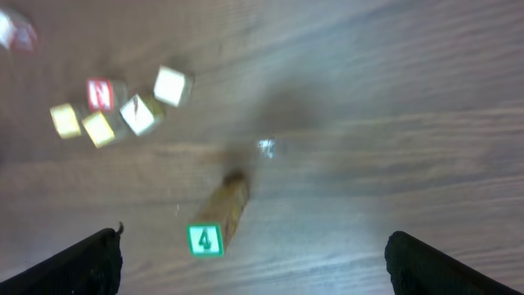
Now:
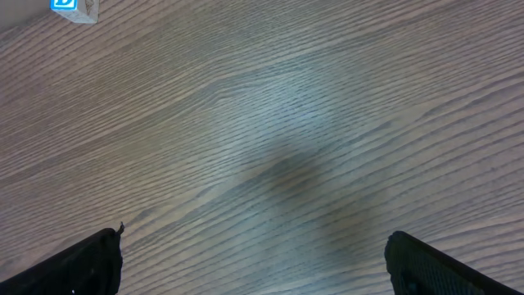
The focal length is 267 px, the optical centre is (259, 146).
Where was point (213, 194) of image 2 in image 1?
[323, 22]
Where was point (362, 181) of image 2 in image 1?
[476, 34]
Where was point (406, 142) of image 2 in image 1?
out of view
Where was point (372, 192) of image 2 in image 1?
[481, 47]
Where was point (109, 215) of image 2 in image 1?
[212, 26]
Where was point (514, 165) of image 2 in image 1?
out of view
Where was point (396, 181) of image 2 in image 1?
[511, 39]
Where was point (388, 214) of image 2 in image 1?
[489, 71]
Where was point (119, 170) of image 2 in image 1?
out of view
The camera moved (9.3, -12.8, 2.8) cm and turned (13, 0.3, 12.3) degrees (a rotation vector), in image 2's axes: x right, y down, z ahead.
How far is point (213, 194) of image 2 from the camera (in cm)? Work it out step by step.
Match in image 1: (323, 22)
Lens distortion: small
With the camera's turn undone = (323, 22) rotated by (-13, -0.3, -12.3) degrees = (297, 80)
Parallax in y = 80 - 194 = -114 px
Pixels from centre = 80 - 146 = -66 px
Depth = (focal length × move down - pixels from centre × move ahead) / parallax = (267 × (-12.8) - (-66) × 2.8) / (-114) = (-3417.6 - (-184.8)) / (-114) = -3232.8 / (-114) = 28.4 cm
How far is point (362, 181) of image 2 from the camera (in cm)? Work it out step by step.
Match in image 1: (476, 34)
Lens distortion: small
With the camera's turn undone = (476, 34) rotated by (-13, -0.3, -12.3) degrees = (436, 61)
Parallax in y = 61 - 181 = -120 px
Pixels from centre = 61 - 146 = -85 px
Depth = (focal length × move down - pixels from centre × move ahead) / parallax = (267 × (-12.8) - (-85) × 2.8) / (-120) = (-3417.6 - (-238)) / (-120) = -3179.6 / (-120) = 26.5 cm
